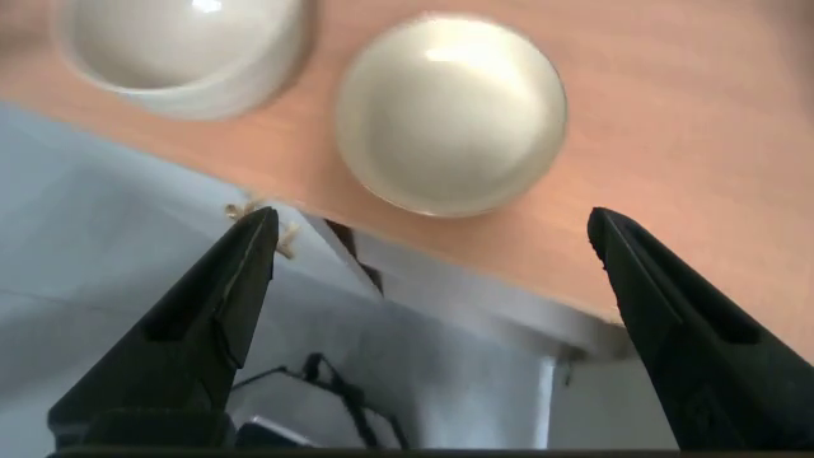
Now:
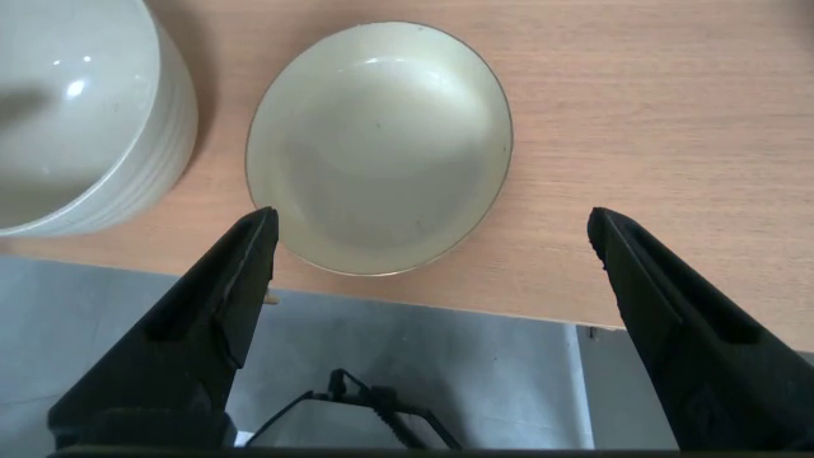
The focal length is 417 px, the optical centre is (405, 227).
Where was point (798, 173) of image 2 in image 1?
[796, 229]
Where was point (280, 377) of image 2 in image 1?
[256, 349]
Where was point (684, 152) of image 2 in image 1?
[704, 189]
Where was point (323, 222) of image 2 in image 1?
[383, 169]
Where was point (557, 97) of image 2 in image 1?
[606, 119]
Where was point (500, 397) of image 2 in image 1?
[463, 424]
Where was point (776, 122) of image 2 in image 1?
[787, 185]
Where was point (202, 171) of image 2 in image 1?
[287, 103]
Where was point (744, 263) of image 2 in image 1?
[736, 290]
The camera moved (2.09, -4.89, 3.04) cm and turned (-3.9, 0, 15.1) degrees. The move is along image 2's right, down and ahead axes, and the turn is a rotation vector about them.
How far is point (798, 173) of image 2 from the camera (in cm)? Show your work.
Match in image 1: (796, 229)
Lens distortion: small
Without the rotation = (796, 229) rotated by (3.9, 0, -15.1) degrees = (783, 98)
Parallax in y = 98 - 173 = -75 px
Pixels from centre = 98 - 227 = -129 px
Depth = (focal length * move down - pixels from centre * move ahead) / parallax = (417 * (-4.89) - (-129) * 3.04) / (-75) = (-2039.13 - (-392.16)) / (-75) = -1646.97 / (-75) = 22.0 cm
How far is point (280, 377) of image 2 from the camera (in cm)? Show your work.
Match in image 1: (256, 349)
Lens distortion: small
Without the rotation = (256, 349) rotated by (3.9, 0, -15.1) degrees = (292, 353)
Parallax in y = 353 - 377 = -24 px
Pixels from centre = 353 - 227 = 126 px
Depth = (focal length * move down - pixels from centre * move ahead) / parallax = (417 * (-4.89) - 126 * 3.04) / (-24) = (-2039.13 - 383.04) / (-24) = -2422.17 / (-24) = 100.9 cm
